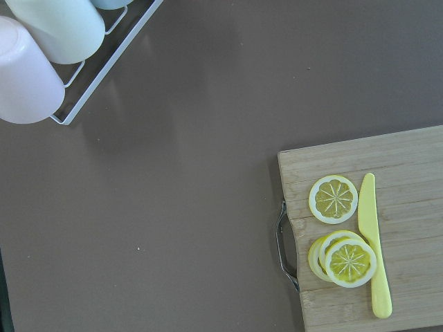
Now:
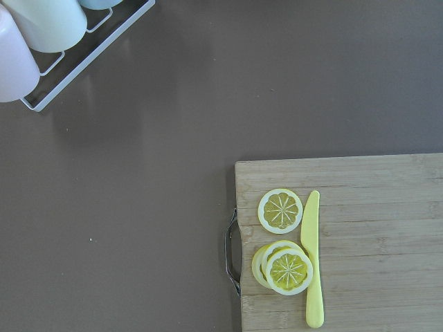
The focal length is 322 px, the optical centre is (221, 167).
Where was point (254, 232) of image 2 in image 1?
[307, 224]
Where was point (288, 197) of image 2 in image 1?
[340, 184]
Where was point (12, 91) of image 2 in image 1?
[40, 110]
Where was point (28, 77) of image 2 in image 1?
[53, 92]
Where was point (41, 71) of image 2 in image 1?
[64, 83]
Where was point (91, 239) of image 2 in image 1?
[138, 248]
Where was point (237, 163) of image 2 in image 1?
[280, 153]
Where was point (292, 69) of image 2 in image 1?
[328, 42]
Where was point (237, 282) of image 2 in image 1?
[295, 278]
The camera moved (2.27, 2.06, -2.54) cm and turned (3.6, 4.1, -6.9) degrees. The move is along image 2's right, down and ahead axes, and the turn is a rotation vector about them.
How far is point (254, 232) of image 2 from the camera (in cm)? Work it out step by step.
In image 1: (307, 224)
Lens distortion: small
With the camera's turn undone = (307, 224) rotated by (-3.6, -4.1, 6.9) degrees = (275, 253)
Parallax in x = 275 - 254 = 21 px
Pixels from centre = 275 - 221 = 54 px
Depth = (focal length × move right - pixels from centre × move ahead) / parallax = (322 × 2.27 - 54 × (-2.54)) / 21 = (730.94 - (-137.16)) / 21 = 868.1 / 21 = 41.3 cm
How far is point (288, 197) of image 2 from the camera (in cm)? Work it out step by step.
In image 1: (340, 184)
Lens distortion: small
With the camera's turn undone = (340, 184) rotated by (-3.6, -4.1, 6.9) degrees = (311, 216)
Parallax in x = 311 - 288 = 23 px
Pixels from centre = 311 - 221 = 90 px
Depth = (focal length × move right - pixels from centre × move ahead) / parallax = (322 × 2.27 - 90 × (-2.54)) / 23 = (730.94 - (-228.6)) / 23 = 959.54 / 23 = 41.7 cm
